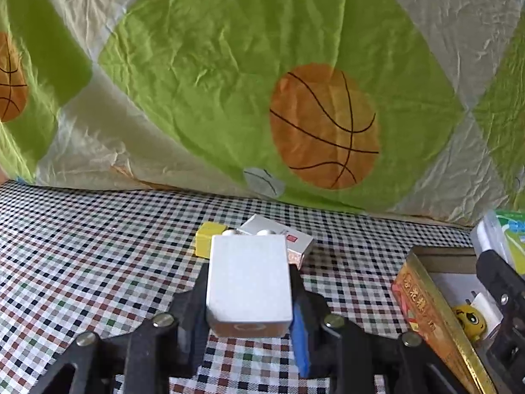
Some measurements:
Q1. Within the frame, could more equal-width items be lined up side by side to the left of the checked cloth at x=32, y=267 than to its right?
A1. no

Q2. Is the part of the checked cloth at x=32, y=267 lost if only the right half of the frame is kept?
A2. yes

